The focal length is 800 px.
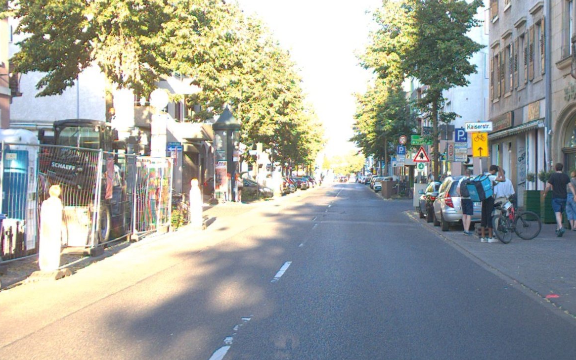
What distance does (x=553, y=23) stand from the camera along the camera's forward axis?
27.7 m

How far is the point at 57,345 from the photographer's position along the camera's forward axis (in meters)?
7.61

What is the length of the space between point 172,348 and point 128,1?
56.4 ft

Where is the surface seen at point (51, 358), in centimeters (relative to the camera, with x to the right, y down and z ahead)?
(-200, 145, 703)

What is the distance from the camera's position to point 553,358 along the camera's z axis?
6.73m

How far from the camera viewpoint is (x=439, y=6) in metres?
34.4

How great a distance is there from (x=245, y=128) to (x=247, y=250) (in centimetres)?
3577

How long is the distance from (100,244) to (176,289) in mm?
5656

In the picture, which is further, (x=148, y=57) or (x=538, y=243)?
(x=148, y=57)

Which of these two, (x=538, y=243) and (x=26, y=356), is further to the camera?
(x=538, y=243)

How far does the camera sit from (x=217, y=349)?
7.19 m

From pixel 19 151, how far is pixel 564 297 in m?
10.1

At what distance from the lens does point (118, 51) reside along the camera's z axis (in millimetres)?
23615

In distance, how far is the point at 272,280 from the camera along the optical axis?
39.5 ft

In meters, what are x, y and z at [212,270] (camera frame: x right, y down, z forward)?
(-1.24, 1.44, 13.56)

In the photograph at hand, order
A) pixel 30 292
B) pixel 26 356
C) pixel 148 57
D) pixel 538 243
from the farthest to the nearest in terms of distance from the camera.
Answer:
pixel 148 57 > pixel 538 243 > pixel 30 292 > pixel 26 356

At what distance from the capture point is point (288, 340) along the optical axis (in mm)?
7529

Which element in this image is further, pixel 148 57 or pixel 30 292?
pixel 148 57

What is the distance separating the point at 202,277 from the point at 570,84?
17.4 meters

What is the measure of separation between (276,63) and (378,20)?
1843 cm

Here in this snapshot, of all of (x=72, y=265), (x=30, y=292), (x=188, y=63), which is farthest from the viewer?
(x=188, y=63)

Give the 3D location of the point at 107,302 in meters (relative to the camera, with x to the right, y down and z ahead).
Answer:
(-2.23, 1.45, 10.18)

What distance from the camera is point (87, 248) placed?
16363mm
